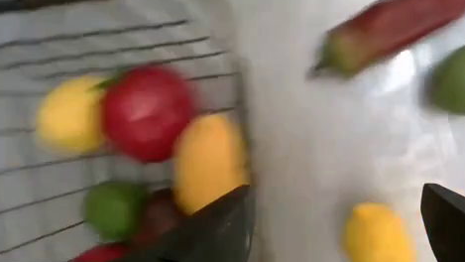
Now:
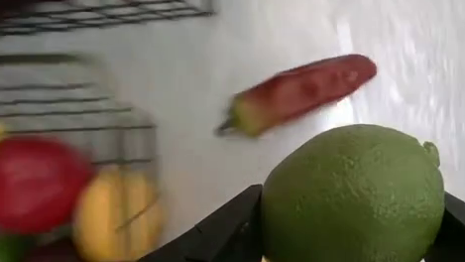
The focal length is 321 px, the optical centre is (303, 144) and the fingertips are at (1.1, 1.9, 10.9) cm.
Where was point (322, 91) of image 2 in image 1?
[427, 16]
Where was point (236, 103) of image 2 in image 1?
[331, 39]
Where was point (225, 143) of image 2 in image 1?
[317, 87]
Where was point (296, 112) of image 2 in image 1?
[399, 43]
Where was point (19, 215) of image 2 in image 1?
[140, 143]
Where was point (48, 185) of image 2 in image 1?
[164, 114]
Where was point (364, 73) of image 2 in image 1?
out of view
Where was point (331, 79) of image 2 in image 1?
[437, 1]
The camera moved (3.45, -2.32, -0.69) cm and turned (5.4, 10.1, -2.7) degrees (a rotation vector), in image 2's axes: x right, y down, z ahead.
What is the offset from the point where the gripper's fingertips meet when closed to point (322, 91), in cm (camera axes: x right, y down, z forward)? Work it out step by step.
Same point in image 1: (427, 16)
Lens distortion: small
Corrected for the turn = (427, 16) rotated by (-5.4, -10.1, 2.7) degrees = (367, 60)
Disparity in x = 367 − 322 = 45 px
Pixels from centre = 367 − 303 = 64 px
Depth = (focal length × move right − pixels from centre × move ahead) ÷ disparity = (321 × 3.45 − 64 × (-0.69)) ÷ 45 = (1107.45 − (-44.16)) ÷ 45 = 1151.61 ÷ 45 = 25.6 cm
Right of the camera = (x − centre x) × depth ÷ focal length = (322 − 303) × 25.6 ÷ 321 = 1.5 cm
Down from the camera = (y − centre y) × depth ÷ focal length = (91 − 144) × 25.6 ÷ 321 = -4.2 cm
Offset = (right, down, depth) − fingertips = (1.5, -4.2, 25.6) − (1.1, 1.9, 10.9) = (0.4, -6.1, 14.7) cm
Between the fingers? no
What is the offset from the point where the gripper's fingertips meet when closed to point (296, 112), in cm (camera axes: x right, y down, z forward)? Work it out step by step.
Same point in image 1: (399, 43)
Lens distortion: small
Corrected for the turn = (399, 43) rotated by (-5.4, -10.1, 2.7) degrees = (342, 81)
Disparity in x = 342 − 296 = 46 px
Pixels from centre = 342 − 303 = 39 px
Depth = (focal length × move right − pixels from centre × move ahead) ÷ disparity = (321 × 3.45 − 39 × (-0.69)) ÷ 46 = (1107.45 − (-26.91)) ÷ 46 = 1134.36 ÷ 46 = 24.7 cm
Right of the camera = (x − centre x) × depth ÷ focal length = (296 − 303) × 24.7 ÷ 321 = -0.5 cm
Down from the camera = (y − centre y) × depth ÷ focal length = (112 − 144) × 24.7 ÷ 321 = -2.5 cm
Offset = (right, down, depth) − fingertips = (-0.5, -2.5, 24.7) − (1.1, 1.9, 10.9) = (-1.6, -4.4, 13.8) cm
Between the fingers? no
